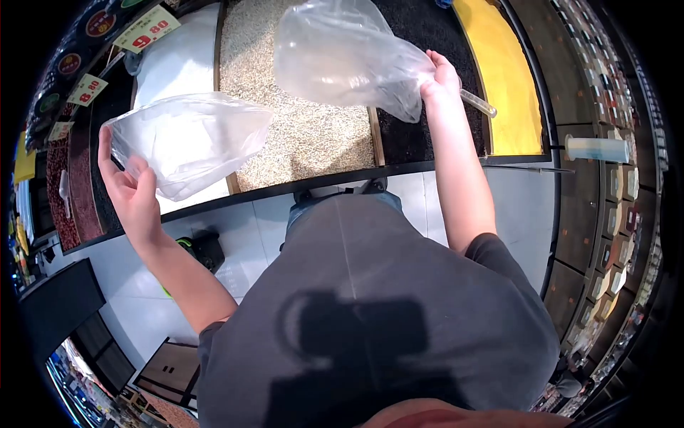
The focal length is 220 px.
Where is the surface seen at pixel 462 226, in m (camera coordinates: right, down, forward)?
(0.186, 0.008, 0.308)

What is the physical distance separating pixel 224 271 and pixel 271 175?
4.577 ft

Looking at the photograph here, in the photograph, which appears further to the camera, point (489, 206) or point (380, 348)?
point (489, 206)

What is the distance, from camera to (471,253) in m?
0.269

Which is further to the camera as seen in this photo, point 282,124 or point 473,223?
point 282,124

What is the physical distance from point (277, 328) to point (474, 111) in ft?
2.399

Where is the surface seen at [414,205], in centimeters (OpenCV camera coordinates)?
(50.4, -11.4, 150.0)

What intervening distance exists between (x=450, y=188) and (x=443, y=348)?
0.249 m

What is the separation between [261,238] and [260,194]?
1031 millimetres

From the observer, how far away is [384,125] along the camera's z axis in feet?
1.754

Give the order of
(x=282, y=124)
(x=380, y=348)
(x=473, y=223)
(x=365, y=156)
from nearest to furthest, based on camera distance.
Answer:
1. (x=380, y=348)
2. (x=473, y=223)
3. (x=282, y=124)
4. (x=365, y=156)

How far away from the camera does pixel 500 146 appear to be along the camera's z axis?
22.28 inches

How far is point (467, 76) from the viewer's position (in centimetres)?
47.7

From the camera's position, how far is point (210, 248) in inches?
54.61

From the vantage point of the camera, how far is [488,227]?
290mm

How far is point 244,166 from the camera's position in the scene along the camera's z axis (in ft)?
1.837

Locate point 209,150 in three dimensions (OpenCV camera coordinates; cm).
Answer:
(-24.9, -13.2, 33.5)

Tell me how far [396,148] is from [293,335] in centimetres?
51.6

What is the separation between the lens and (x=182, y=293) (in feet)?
0.801

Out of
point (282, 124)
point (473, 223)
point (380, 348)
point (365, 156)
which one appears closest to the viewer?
point (380, 348)

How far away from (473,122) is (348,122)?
0.392m

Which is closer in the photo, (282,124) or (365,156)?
(282,124)

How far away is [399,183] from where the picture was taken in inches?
61.51
